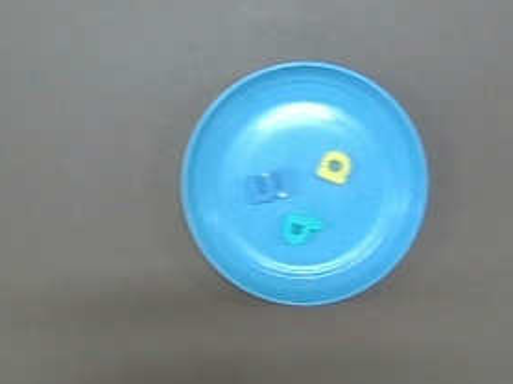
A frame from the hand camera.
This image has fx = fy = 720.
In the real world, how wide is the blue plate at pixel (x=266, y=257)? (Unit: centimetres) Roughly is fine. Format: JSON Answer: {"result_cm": 20}
